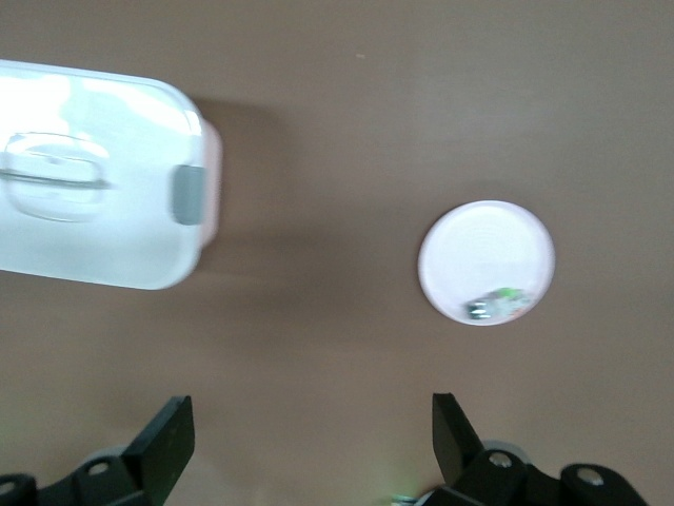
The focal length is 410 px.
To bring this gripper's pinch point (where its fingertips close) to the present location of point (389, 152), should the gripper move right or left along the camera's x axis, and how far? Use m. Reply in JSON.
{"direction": "right", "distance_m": 0.082}

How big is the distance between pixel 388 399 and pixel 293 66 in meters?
0.523

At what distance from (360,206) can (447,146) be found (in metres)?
0.148

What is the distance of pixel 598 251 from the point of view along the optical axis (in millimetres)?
587

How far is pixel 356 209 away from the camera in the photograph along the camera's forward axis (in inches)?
23.61

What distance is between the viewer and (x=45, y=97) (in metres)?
0.441

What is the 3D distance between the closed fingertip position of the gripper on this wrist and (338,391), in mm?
522

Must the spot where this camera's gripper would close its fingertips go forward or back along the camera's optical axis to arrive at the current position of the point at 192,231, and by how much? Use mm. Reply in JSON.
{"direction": "forward", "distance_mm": 301}

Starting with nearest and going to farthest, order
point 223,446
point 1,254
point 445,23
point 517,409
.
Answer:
point 1,254 < point 445,23 < point 517,409 < point 223,446

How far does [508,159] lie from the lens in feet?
1.874

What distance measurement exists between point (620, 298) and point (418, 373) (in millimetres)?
320

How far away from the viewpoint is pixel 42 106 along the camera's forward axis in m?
0.443

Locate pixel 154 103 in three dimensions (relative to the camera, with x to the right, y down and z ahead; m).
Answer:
(-0.199, -0.163, 0.436)

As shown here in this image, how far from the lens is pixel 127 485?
0.322 feet

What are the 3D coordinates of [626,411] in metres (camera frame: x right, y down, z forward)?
(0.450, 0.246, 0.633)

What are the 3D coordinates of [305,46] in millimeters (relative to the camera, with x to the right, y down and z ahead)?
(-46, -287, 560)

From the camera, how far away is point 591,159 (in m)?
0.563

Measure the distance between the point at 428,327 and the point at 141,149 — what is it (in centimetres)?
45.9

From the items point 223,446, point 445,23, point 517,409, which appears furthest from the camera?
point 223,446

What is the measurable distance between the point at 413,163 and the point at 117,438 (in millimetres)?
682

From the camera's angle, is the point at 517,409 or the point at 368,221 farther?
the point at 517,409

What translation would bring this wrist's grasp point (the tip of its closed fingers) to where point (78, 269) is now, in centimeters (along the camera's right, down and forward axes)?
(-30.4, -4.2, 32.3)

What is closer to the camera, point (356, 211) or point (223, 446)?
point (356, 211)

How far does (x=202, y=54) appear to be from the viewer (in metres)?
0.570

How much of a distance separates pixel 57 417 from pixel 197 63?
0.643 m

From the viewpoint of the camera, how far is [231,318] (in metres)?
0.647

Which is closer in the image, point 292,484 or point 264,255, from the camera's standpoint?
point 264,255
